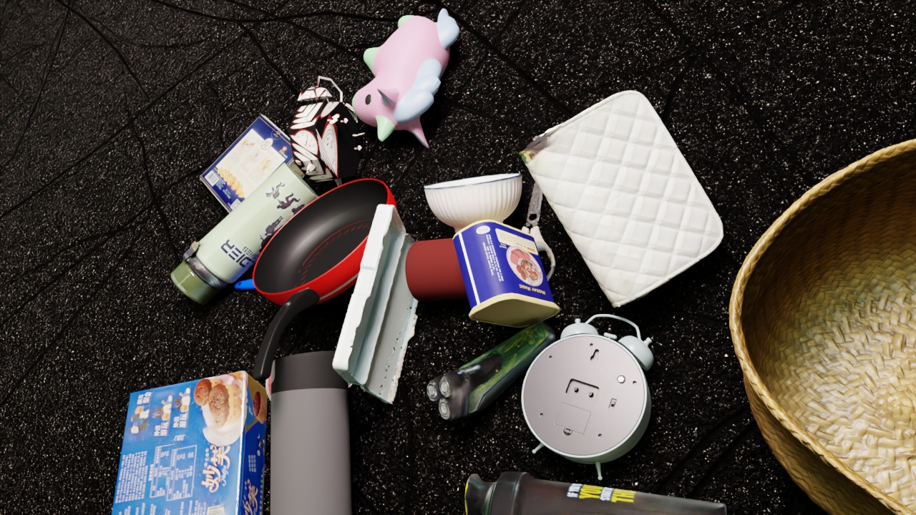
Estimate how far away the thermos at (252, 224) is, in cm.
94.2
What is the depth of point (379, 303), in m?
0.728
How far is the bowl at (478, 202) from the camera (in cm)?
79.4
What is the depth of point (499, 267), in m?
0.674
